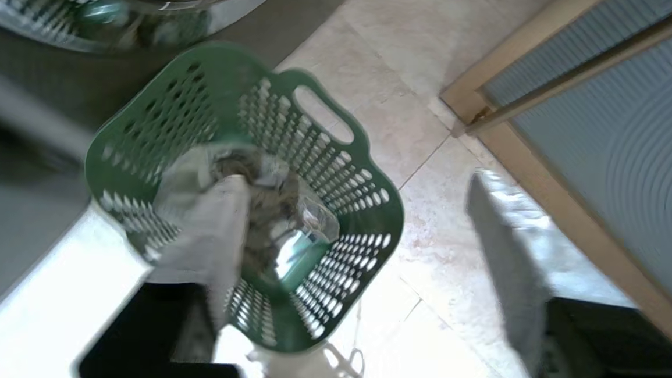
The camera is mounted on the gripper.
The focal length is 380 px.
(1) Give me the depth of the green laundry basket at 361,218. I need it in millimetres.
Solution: 658
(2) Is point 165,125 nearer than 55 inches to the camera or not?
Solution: yes
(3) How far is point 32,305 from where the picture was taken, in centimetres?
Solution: 69.2
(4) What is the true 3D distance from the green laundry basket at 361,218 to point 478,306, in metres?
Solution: 0.424
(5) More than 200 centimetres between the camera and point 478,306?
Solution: no
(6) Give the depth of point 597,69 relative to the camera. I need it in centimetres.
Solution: 51.4
